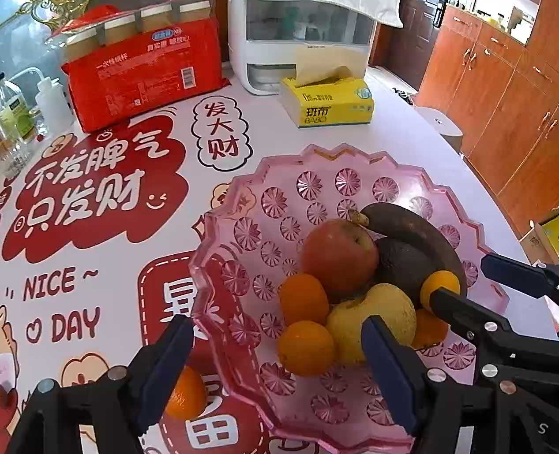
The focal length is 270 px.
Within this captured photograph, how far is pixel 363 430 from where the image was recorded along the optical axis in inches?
5.09

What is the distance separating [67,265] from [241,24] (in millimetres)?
424

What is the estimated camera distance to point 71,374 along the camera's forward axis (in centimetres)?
17.6

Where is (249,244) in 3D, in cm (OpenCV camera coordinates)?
(-2.6, 1.5, 22.9)

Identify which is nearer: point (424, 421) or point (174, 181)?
point (424, 421)

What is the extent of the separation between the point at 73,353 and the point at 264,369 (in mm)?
199

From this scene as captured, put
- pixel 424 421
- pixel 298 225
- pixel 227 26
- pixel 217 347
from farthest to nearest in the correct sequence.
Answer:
pixel 227 26, pixel 298 225, pixel 217 347, pixel 424 421

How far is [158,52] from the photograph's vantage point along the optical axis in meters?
0.355

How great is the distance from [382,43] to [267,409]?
11.046 feet

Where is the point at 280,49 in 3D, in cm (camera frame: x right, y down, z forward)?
(0.4, -29.0, 37.3)

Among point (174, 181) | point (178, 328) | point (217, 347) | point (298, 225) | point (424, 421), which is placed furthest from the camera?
point (174, 181)

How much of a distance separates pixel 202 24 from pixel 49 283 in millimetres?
458

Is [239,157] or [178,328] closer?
[178,328]

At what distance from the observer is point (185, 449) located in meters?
0.156

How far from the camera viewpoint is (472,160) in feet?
4.864

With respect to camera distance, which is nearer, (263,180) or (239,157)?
(263,180)

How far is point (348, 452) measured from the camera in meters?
0.113

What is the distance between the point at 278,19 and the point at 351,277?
408mm

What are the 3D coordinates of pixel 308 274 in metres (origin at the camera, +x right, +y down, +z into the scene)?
(0.024, 0.039, 0.222)

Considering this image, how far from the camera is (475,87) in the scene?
1261 millimetres

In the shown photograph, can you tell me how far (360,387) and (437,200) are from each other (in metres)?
0.202

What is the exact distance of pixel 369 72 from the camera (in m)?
2.435

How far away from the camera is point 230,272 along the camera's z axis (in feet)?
0.666
